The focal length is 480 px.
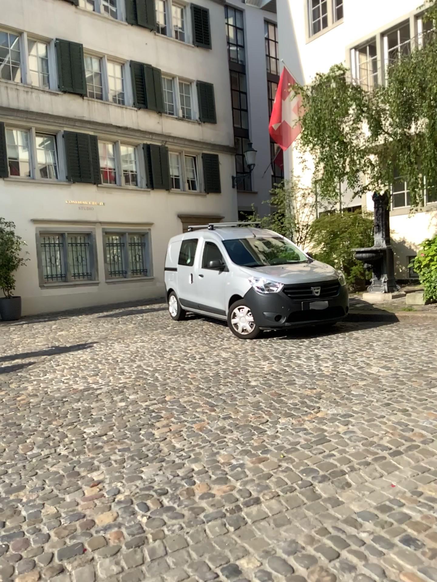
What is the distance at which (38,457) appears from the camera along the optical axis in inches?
133

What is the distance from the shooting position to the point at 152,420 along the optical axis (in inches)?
155

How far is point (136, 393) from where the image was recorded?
4727mm

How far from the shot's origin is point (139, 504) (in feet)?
8.72

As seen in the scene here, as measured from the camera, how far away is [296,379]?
4660mm

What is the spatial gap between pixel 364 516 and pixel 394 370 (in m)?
2.46

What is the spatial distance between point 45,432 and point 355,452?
7.78 ft

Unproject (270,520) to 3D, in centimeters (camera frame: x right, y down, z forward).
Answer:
(26, 116, 242)

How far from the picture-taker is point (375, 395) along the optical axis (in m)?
4.00

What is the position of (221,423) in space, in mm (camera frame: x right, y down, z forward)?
(11, 1035, 3746)

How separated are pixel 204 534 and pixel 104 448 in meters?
1.32

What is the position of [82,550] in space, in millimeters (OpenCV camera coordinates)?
(-653, 1240, 2299)

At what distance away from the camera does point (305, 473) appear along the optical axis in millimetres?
2857

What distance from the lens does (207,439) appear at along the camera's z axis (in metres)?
3.46

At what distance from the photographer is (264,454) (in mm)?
3129

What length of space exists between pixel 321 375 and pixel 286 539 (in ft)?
8.39
